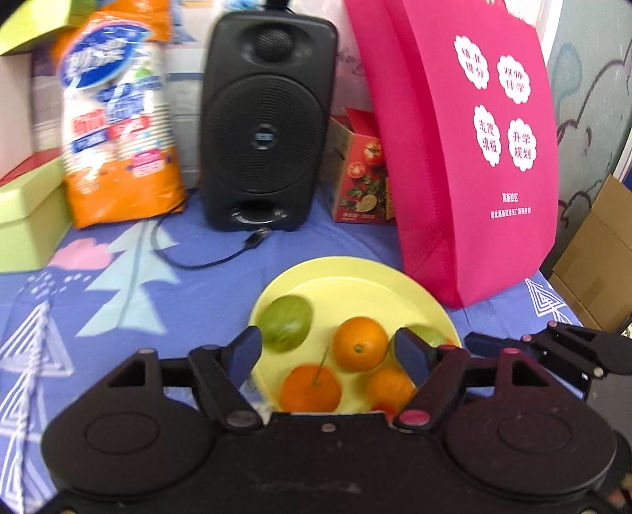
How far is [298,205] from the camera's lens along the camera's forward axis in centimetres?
31.0

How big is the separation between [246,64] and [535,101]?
0.39 meters

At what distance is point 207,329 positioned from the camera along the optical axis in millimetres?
217

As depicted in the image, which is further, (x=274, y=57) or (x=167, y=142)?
(x=167, y=142)

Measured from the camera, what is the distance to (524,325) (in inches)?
11.63

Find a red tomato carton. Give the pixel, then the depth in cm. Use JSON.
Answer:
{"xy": [360, 174], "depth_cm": 32.0}

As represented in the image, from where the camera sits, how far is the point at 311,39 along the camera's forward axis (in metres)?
0.21

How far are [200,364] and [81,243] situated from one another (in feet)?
0.92

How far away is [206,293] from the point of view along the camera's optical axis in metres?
0.24

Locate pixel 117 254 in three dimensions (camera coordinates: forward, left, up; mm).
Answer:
(243, 212, 6)

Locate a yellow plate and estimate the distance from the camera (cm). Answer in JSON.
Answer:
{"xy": [356, 277], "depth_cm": 28.8}

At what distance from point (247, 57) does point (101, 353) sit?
0.27 metres

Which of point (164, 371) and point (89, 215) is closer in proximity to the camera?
point (164, 371)

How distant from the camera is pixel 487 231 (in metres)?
0.28

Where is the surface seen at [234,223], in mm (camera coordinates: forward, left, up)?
(302, 99, 40)

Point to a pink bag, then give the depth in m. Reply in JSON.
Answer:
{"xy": [474, 158], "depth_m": 0.259}

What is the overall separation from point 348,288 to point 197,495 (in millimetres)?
248

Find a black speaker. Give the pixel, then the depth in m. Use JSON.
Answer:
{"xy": [269, 119], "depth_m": 0.241}

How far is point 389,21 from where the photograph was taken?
0.23 meters

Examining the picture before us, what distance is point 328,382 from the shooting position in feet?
0.58

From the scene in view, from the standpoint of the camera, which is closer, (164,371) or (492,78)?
(164,371)
